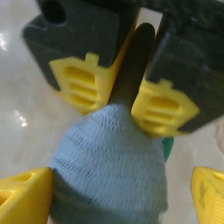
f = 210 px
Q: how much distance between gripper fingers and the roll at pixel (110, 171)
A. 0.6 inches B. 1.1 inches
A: A. 0.6 inches
